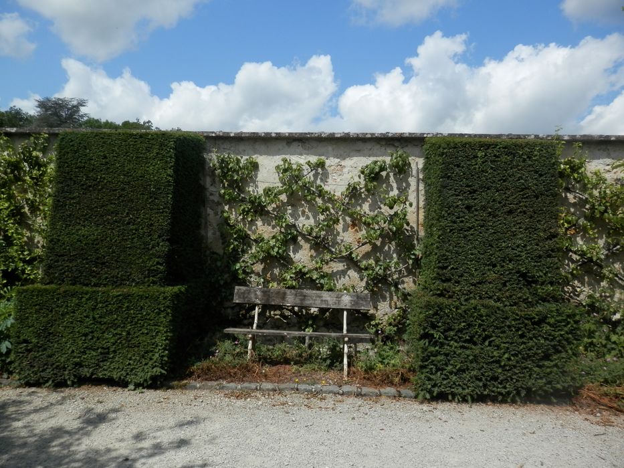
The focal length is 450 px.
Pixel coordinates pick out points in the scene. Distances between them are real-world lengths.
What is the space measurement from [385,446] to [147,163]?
12.9 ft

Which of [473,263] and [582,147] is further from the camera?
[582,147]

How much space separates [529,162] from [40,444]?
18.2 feet

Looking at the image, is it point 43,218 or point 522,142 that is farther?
point 43,218

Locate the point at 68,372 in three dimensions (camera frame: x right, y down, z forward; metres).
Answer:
(-2.64, 1.50, 4.85)

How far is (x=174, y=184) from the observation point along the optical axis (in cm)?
526

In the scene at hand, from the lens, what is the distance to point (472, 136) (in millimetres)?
5770

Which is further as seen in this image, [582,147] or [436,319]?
[582,147]

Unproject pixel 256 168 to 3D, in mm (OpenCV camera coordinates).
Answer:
(-794, -942, 6387)

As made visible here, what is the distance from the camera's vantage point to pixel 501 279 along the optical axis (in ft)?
16.0

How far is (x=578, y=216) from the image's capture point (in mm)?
5891

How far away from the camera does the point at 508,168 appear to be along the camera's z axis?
508 cm

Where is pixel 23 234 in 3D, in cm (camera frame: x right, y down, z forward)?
(-397, 0, 615)

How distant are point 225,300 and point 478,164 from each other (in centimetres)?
372

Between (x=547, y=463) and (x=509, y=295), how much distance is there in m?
1.78

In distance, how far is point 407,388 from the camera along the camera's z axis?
16.3 feet

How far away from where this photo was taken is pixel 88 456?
3.47 metres

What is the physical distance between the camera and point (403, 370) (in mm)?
5133

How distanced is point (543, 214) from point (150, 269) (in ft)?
14.7

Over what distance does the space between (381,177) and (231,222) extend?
86.6 inches

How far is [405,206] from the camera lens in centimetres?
614
